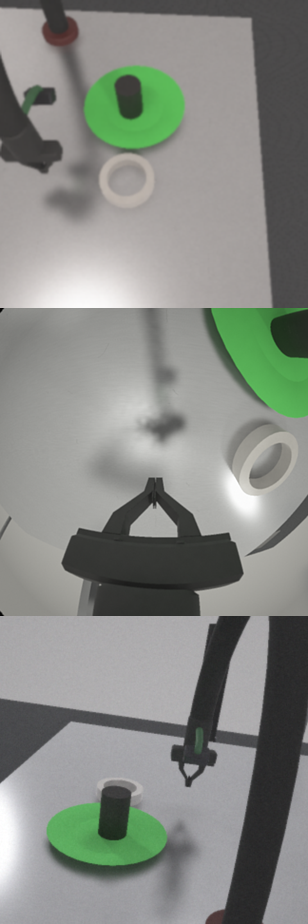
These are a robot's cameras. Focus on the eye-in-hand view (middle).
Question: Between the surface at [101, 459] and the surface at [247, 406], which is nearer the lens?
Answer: The surface at [247, 406]

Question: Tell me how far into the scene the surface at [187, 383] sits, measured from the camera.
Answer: 0.114 m

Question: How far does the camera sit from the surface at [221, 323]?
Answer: 0.065 m

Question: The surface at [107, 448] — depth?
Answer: 0.161 m

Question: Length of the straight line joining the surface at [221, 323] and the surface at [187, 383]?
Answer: 0.071 m

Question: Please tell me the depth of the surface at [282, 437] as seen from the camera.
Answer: 0.109 m

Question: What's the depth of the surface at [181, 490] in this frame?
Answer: 0.191 m

